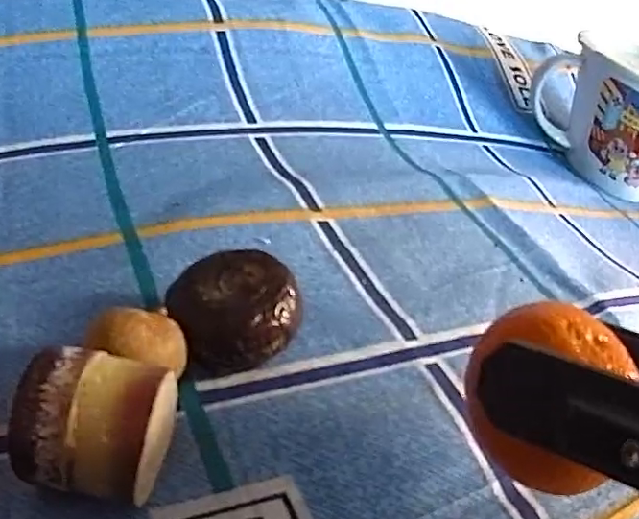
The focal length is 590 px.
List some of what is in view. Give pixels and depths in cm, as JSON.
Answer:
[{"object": "dark brown fruit", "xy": [235, 311], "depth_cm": 15.7}, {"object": "small tan fruit", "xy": [137, 338], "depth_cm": 13.9}]

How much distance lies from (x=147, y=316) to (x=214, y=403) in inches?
1.20

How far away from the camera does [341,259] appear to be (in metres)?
0.224

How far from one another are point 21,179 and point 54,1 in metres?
0.136

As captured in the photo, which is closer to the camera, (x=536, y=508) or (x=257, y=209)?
(x=536, y=508)

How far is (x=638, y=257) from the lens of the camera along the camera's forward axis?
12.00 inches

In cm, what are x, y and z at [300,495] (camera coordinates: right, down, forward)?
(-0.4, 5.7, 13.5)

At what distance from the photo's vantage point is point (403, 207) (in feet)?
0.873

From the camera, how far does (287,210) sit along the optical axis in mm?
241

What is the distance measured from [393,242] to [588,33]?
26.4 centimetres

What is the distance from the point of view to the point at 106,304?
17.6 cm

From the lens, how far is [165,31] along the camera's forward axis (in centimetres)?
30.9

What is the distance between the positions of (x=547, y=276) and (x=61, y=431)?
0.210m

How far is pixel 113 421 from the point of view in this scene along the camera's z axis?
0.109 metres

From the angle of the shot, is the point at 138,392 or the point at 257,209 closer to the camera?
the point at 138,392

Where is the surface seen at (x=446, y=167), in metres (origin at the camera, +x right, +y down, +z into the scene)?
(0.072, -0.053, 0.322)

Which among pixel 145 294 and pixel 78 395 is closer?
pixel 78 395

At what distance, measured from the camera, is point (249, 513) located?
0.128 meters
